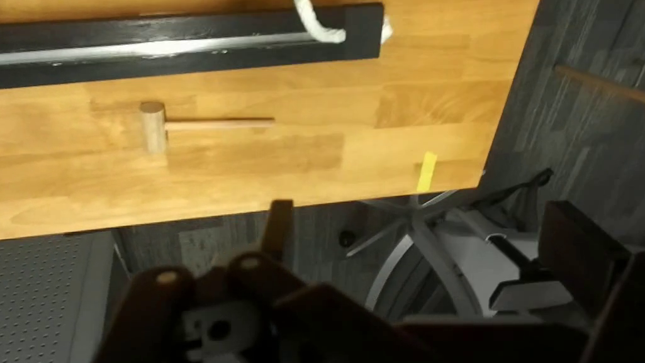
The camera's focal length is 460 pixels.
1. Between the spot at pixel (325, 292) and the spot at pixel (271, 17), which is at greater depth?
The spot at pixel (271, 17) is the more distant one.
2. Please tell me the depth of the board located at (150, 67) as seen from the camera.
Looks like 53.0 cm.
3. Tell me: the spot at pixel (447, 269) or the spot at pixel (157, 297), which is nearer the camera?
Going with the spot at pixel (157, 297).
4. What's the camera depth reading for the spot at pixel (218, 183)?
Its depth is about 72.4 cm.
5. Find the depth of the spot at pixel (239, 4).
Somewhere near 55.9 cm.
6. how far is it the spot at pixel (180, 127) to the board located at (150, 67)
Straight line: 12.0 cm.
